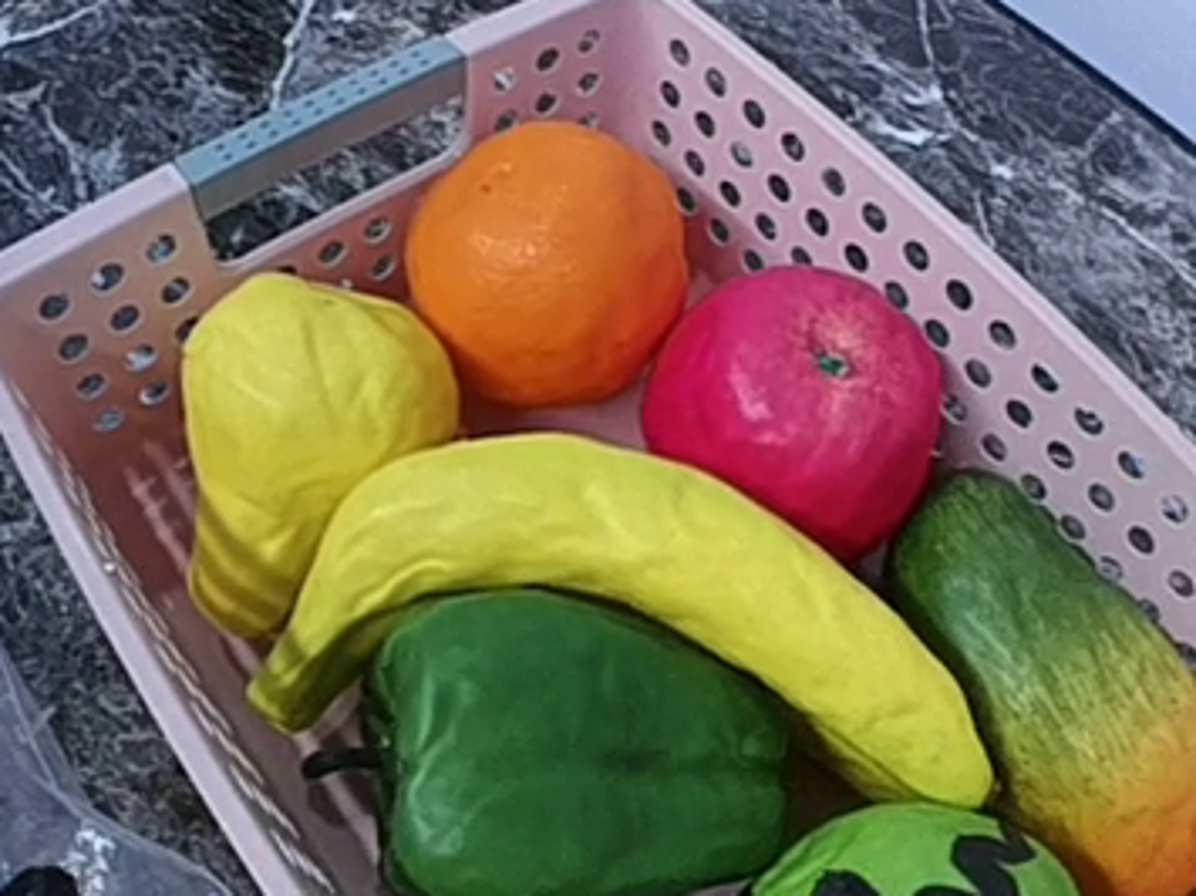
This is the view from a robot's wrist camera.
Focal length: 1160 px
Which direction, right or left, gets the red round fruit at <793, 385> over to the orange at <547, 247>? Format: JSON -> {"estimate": "left"}
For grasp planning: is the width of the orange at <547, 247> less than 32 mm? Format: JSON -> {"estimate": false}
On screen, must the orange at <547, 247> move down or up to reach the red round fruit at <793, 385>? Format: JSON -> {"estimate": "down"}
